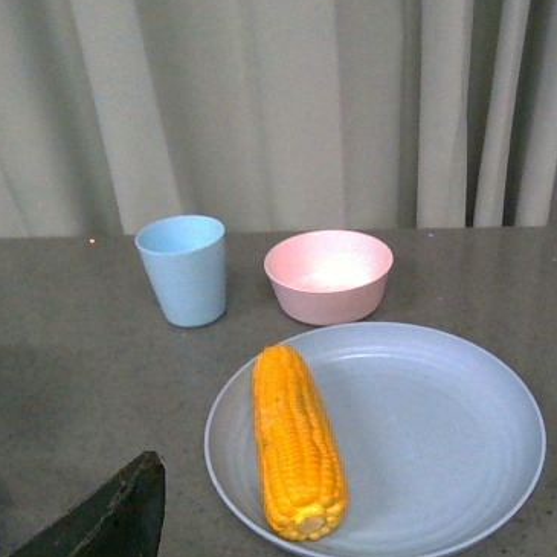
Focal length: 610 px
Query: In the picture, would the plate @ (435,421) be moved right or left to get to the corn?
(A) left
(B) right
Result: A
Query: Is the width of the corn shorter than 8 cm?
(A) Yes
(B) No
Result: A
